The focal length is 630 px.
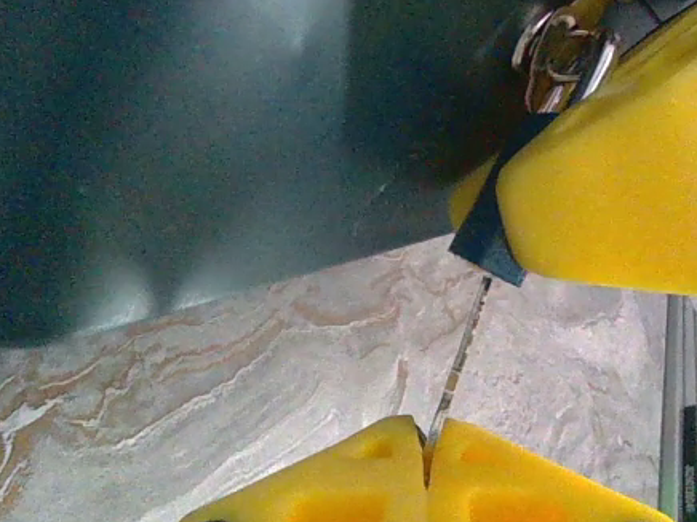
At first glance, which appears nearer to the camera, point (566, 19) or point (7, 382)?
point (566, 19)

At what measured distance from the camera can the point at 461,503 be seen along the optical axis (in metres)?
0.069

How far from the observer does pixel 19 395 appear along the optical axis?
0.121 m

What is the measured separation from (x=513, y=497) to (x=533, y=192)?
3.7 centimetres

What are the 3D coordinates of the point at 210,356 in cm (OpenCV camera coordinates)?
(-3.3, 2.3, 15.6)

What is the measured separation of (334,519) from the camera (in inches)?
2.95

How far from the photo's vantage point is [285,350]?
0.175 meters

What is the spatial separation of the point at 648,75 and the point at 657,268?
0.025m

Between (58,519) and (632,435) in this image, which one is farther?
(632,435)

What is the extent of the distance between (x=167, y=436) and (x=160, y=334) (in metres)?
0.022

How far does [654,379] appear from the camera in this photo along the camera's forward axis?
17.78 inches

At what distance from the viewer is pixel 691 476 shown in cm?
41.6

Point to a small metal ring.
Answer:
(569, 56)

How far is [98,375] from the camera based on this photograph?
0.133 meters

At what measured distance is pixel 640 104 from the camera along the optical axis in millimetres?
71

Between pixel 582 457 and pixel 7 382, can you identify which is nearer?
pixel 7 382

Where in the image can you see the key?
[458,355]

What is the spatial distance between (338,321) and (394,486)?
0.405 feet

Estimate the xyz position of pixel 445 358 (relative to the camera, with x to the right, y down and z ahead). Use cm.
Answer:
(3.7, 3.6, 23.5)
